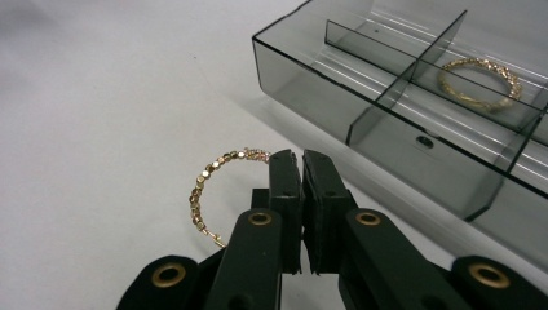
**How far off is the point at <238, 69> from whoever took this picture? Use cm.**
It's roughly 19.2 cm from the lens.

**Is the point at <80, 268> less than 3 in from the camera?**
No.

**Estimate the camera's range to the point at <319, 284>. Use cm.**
Roughly 11.2 cm from the viewpoint.

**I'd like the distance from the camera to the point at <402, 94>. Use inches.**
Maybe 6.3 in.

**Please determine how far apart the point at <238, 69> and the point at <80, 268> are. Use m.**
It comes to 0.142 m.

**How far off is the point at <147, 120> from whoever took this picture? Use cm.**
Close to 17.0 cm.

